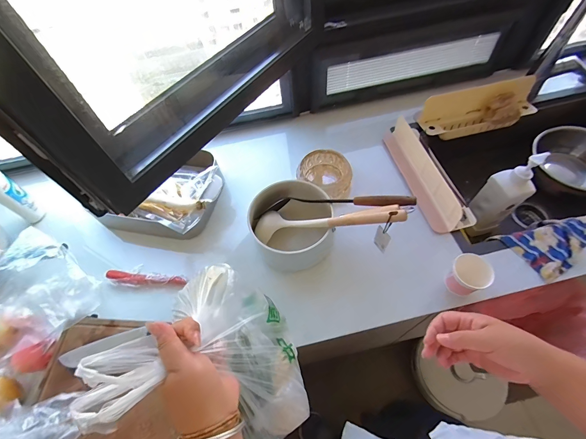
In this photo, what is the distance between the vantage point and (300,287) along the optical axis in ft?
2.189

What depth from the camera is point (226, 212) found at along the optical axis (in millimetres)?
853

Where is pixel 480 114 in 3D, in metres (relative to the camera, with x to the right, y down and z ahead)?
(0.574, -0.322, 0.893)

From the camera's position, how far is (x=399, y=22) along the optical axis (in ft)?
3.356

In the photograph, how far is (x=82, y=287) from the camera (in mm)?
624

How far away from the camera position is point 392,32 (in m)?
1.070

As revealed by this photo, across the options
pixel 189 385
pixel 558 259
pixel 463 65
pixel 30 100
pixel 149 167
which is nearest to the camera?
pixel 189 385

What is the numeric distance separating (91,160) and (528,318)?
0.946m

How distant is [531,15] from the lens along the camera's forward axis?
0.827 metres

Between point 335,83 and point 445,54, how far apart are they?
350 millimetres

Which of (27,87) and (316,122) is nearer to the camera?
(27,87)

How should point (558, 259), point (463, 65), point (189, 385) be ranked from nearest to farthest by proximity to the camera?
point (189, 385)
point (558, 259)
point (463, 65)

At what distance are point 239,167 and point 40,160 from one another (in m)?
0.802

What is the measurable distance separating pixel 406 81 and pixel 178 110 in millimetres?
738

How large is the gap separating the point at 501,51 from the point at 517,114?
9.59 inches

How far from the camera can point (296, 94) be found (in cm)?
87.8

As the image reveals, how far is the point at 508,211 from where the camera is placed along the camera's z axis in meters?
0.761

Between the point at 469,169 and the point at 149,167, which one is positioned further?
the point at 469,169

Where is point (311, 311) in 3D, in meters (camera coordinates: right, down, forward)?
(0.042, 0.206, 0.652)

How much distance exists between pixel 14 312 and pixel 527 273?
106.9 cm

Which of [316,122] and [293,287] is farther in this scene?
[316,122]

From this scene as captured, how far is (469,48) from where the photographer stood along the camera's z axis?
891 mm

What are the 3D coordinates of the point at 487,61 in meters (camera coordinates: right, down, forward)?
(0.634, -0.515, 0.946)
